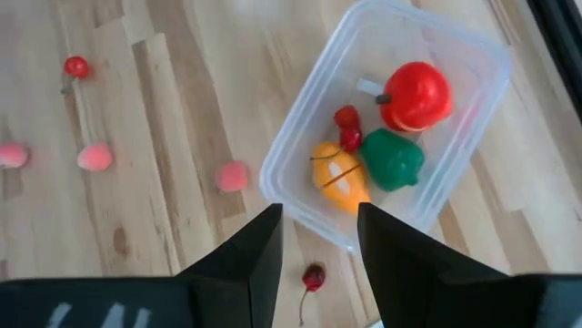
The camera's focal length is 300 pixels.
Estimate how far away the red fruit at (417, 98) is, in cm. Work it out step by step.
Real span ≈ 5.6 cm
Opposite edges: (417, 61), (417, 130)
Apparent span = 130 - 61 = 69 px
Depth = focal length × real span / apparent span = 300 × 5.6 / 69 = 24.3 cm
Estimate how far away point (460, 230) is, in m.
0.270
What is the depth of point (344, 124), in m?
0.278
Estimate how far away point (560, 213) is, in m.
0.257
